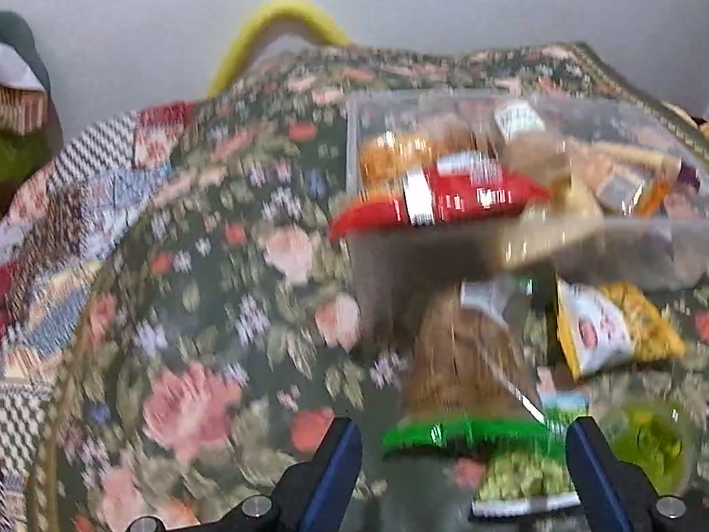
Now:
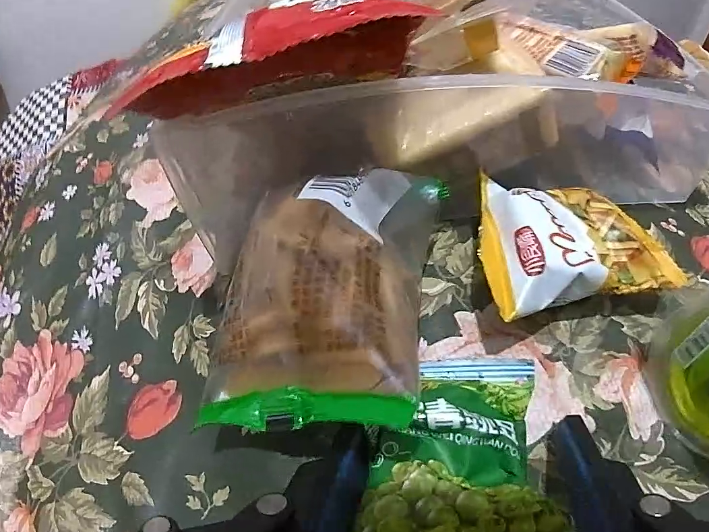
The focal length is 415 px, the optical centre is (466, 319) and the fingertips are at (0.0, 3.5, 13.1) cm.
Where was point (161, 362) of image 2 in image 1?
[317, 395]
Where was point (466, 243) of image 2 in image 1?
[541, 321]
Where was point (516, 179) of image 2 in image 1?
[577, 275]
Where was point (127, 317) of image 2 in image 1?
[280, 360]
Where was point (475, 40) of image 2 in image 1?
[557, 186]
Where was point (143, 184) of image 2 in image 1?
[279, 251]
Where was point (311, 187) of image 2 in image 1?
[466, 296]
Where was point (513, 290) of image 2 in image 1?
[578, 359]
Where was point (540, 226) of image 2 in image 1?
[594, 315]
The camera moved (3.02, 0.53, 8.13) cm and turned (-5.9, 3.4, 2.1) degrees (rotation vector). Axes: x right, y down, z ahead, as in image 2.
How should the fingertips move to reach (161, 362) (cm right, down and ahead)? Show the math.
Same point in image 1: (317, 395)
Lens distortion: too large to triangulate
Depth by eye ~ 13.4 cm
Right of the camera ~ -12.4 cm
Down from the camera ~ 1.7 cm
From the fingertips = (right, down, depth) - fingertips = (-12.4, 1.7, 13.4) - (0.0, 3.5, 13.1) = (-12.4, -1.8, 0.3) cm
Is that point where the fingertips would close? no
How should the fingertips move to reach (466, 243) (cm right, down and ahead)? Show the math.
Same point in image 1: (541, 321)
Lens distortion: small
With the camera's turn undone = (541, 321) rotated by (5.9, -3.4, -2.1) degrees = (515, 276)
Shift in x = 515 - 466 = 49 px
Pixels from centre = 515 - 466 = 49 px
Depth = (focal length * move right - pixels from centre * move ahead) / shift = (415 * 3.02 - 49 * 8.13) / 49 = (1253.3 - 398.37) / 49 = 854.93 / 49 = 17.4 cm
Right of the camera = (x - centre x) * depth / focal length = (466 - 466) * 17.4 / 415 = 0.0 cm
Down from the camera = (y - centre y) * depth / focal length = (243 - 319) * 17.4 / 415 = -3.2 cm
From the fingertips = (right, down, depth) - fingertips = (0.0, -3.2, 17.4) - (0.0, 3.5, 13.1) = (0.0, -6.7, 4.3) cm
Is that point where the fingertips would close? no
